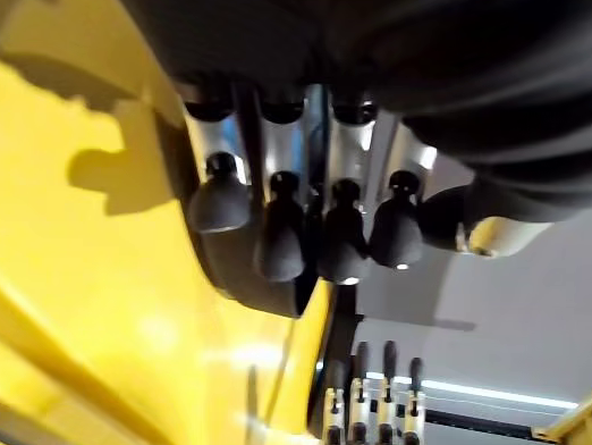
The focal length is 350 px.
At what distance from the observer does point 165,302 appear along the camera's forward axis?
14.5 centimetres

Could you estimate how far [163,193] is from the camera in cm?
13.9

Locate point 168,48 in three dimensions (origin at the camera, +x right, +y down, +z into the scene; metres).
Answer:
(-0.026, -0.035, 0.077)

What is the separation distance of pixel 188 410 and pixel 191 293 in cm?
5.8

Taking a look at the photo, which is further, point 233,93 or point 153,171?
point 153,171

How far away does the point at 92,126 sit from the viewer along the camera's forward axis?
10.7cm

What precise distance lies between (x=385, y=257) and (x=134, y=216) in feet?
0.28

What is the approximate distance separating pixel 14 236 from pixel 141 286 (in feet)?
0.16

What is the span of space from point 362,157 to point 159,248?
0.08 meters

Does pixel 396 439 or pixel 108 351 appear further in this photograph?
pixel 396 439

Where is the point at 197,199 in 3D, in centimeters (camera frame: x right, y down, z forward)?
(-2.9, -0.6, 10.7)

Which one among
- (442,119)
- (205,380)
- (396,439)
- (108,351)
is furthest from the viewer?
(396,439)

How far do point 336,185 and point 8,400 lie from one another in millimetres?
101

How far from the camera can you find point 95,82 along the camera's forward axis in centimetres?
10.7

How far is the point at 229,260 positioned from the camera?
16.7 cm

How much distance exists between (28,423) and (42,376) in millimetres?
13

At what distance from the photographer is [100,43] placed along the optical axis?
0.353 feet

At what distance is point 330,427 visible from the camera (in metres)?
0.27

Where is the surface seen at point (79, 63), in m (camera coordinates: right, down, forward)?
(-0.057, -0.042, 0.102)

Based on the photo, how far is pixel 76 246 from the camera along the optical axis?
103 mm

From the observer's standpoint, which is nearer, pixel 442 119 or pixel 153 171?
pixel 442 119

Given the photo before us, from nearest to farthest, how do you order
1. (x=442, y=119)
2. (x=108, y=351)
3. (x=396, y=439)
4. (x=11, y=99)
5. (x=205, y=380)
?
1. (x=442, y=119)
2. (x=11, y=99)
3. (x=108, y=351)
4. (x=205, y=380)
5. (x=396, y=439)

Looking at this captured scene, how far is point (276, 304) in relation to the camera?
188 mm
